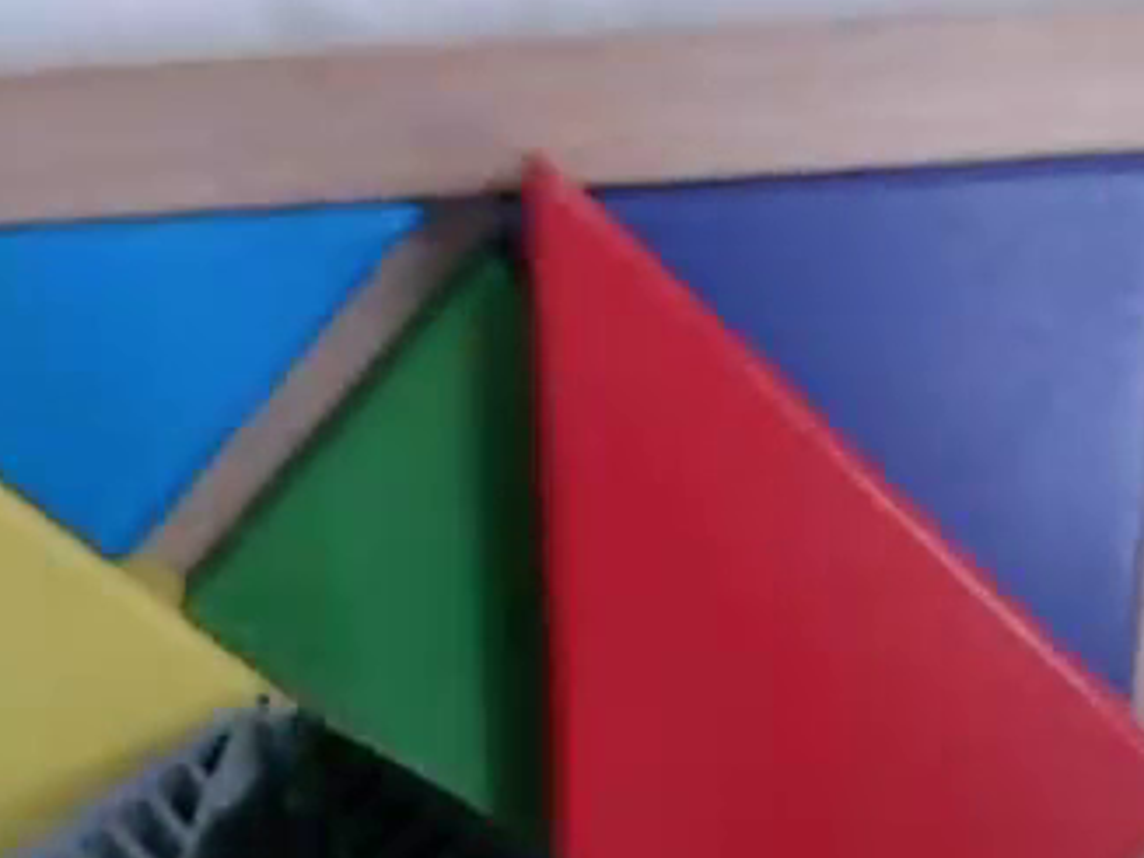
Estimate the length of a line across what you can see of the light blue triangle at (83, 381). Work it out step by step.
True size ≈ 2.6 cm
Endpoints: (73, 220), (94, 545)
Apparent size = √((94 − 73)² + (545 − 220)²) = 326 px
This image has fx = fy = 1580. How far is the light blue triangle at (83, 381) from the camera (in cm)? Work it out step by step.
Distance from the camera = focal length × true size ÷ apparent size = 1580 × 2.6 ÷ 326 = 12.6 cm
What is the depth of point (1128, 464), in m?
0.126
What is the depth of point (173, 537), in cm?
12.9
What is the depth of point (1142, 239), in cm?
12.0
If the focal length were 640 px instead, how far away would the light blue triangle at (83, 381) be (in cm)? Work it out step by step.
Distance from the camera = focal length × true size ÷ apparent size = 640 × 2.6 ÷ 326 = 5.1 cm
